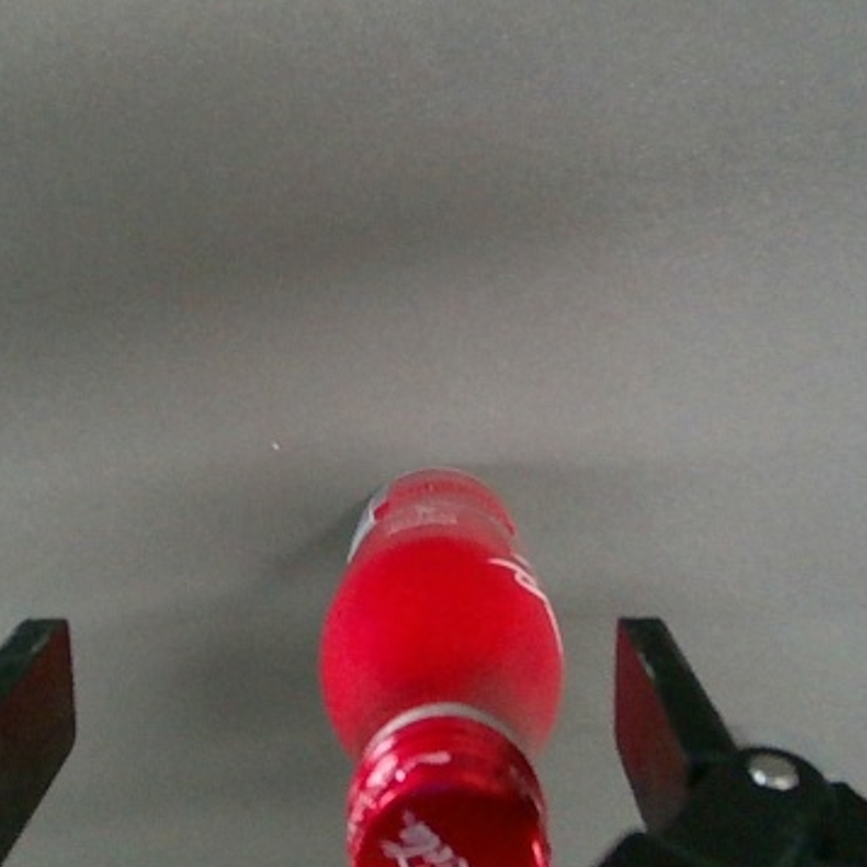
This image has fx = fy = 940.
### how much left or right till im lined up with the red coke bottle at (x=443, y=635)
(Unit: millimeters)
Right by 19 mm.

